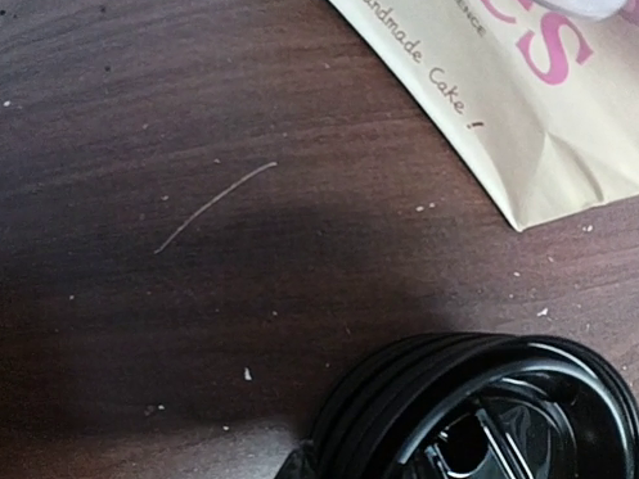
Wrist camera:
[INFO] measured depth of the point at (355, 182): 16.1 centimeters.
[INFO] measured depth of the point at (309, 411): 14.7 centimeters.
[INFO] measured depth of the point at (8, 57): 15.2 centimeters.
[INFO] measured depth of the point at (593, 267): 17.0 centimeters.
